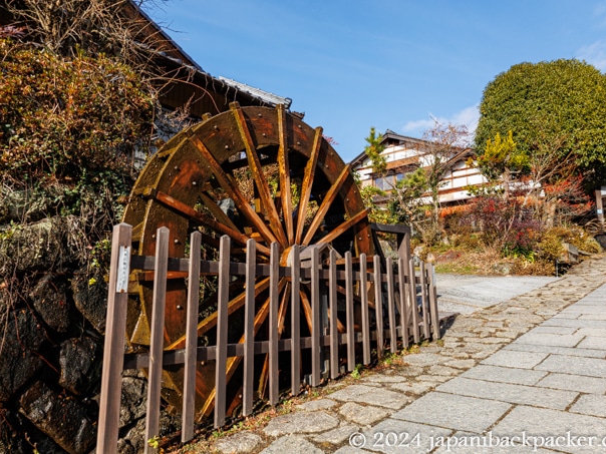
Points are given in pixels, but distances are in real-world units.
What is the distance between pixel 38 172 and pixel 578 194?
18377 millimetres

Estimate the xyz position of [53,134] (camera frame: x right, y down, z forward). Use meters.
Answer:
(-2.08, -0.77, 3.48)

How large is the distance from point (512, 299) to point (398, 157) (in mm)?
15647

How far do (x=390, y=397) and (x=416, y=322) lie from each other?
1656 mm

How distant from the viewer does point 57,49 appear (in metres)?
4.91

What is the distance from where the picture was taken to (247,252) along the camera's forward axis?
2.88 meters

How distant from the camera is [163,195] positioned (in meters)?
3.19

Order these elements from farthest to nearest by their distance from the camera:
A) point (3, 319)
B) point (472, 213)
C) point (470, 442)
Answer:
point (472, 213) > point (3, 319) > point (470, 442)

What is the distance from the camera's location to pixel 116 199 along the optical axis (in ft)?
12.1

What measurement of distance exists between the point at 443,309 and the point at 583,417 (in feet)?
14.6

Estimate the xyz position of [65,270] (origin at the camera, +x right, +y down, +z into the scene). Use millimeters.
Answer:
(-1788, 325, 3134)

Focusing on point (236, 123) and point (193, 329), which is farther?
point (236, 123)

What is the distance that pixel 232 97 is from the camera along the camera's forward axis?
8.88m

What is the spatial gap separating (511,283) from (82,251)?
9.34 m

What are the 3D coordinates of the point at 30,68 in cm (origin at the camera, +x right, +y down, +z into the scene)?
(-245, -143, 374)

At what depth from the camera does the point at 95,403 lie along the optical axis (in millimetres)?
3050

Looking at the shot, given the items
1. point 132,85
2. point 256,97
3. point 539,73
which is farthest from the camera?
point 539,73

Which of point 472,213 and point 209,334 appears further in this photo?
point 472,213

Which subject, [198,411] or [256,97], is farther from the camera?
[256,97]

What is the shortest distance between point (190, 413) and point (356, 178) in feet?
25.3

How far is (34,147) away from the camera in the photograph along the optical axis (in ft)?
10.9

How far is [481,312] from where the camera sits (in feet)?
21.6

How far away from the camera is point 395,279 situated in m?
4.71
